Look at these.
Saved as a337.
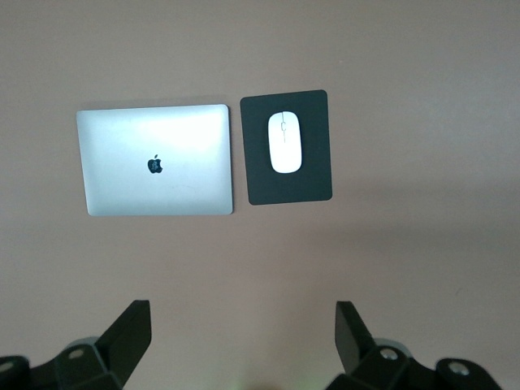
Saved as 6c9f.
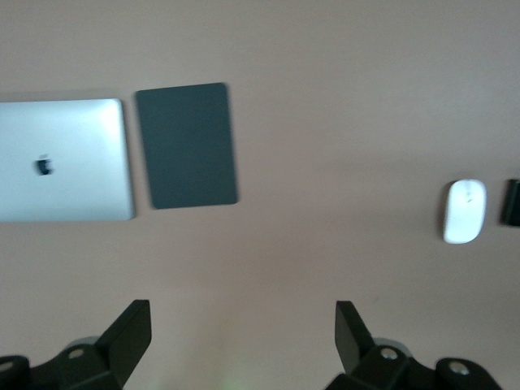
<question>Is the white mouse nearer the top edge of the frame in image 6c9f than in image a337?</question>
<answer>no</answer>
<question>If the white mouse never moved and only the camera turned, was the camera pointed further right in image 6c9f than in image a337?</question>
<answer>no</answer>
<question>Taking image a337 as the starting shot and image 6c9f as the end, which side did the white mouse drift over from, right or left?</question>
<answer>left</answer>
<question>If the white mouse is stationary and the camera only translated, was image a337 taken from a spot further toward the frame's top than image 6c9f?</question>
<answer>no</answer>
